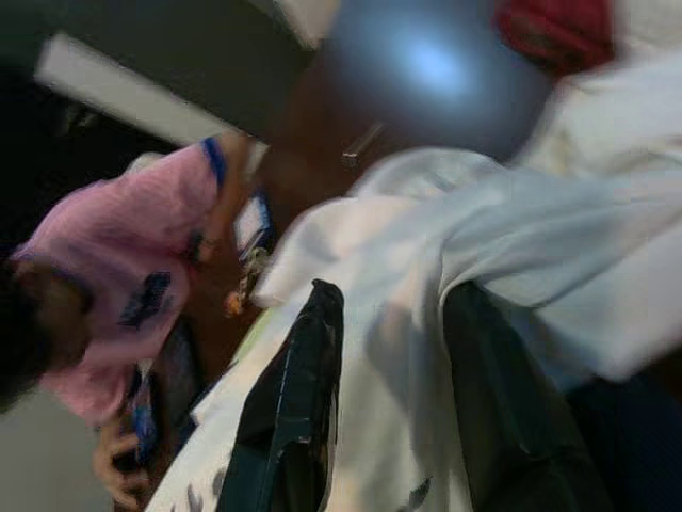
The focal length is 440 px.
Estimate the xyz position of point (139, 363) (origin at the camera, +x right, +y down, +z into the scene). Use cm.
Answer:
(-43.5, 22.4, 90.2)

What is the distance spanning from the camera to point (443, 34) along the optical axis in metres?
0.350

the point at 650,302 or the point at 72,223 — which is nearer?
the point at 650,302

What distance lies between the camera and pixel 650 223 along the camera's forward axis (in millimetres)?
88

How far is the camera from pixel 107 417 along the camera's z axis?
841mm

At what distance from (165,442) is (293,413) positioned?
59.5cm

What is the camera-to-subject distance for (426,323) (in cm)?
10.6

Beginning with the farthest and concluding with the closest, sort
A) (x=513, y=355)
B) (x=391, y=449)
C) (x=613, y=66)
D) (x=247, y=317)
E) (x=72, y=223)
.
(x=72, y=223) > (x=247, y=317) > (x=613, y=66) > (x=391, y=449) > (x=513, y=355)

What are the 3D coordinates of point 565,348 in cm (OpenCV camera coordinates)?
(4.5, 1.9, 8.8)

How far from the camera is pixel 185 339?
0.595 m

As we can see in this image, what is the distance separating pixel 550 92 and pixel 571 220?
0.638 feet

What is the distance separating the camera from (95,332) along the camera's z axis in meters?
0.828

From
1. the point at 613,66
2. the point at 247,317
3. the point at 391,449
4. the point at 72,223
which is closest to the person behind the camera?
the point at 391,449

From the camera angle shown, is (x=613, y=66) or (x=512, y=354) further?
(x=613, y=66)

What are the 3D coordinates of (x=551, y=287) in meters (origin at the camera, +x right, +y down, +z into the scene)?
(0.044, 0.007, 0.093)

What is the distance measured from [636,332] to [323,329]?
0.196 ft

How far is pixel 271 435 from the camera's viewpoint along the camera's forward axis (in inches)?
2.71

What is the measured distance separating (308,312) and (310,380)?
0.064ft

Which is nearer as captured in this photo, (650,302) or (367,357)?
(650,302)

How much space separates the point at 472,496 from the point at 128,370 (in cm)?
95.6

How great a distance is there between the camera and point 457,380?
0.267 ft

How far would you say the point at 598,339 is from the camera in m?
0.085

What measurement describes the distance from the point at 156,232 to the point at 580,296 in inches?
31.74
